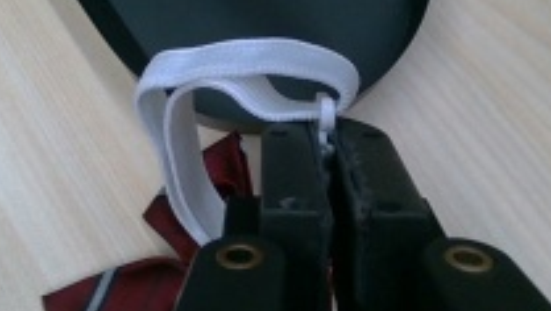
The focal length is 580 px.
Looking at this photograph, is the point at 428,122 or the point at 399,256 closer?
the point at 399,256

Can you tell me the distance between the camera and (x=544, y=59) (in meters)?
0.277

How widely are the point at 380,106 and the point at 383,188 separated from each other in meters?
0.193

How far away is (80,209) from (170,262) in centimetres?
4.7

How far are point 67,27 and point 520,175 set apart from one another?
223mm

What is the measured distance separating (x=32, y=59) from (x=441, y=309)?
24.5 centimetres

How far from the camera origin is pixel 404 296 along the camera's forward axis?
0.254 feet

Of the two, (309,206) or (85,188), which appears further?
(85,188)

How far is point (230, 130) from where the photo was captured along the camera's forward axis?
0.263m

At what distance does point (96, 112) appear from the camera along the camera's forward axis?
0.856ft

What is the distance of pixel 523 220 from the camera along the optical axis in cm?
26.6

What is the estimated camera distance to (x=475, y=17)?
278 millimetres

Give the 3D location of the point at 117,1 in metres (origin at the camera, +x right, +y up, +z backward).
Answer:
(-0.075, 0.073, -0.267)

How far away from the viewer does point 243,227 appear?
3.39 inches

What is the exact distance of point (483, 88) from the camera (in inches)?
10.77

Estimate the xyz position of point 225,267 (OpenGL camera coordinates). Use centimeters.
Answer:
(-0.6, -1.3, -6.9)

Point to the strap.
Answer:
[328, 112]
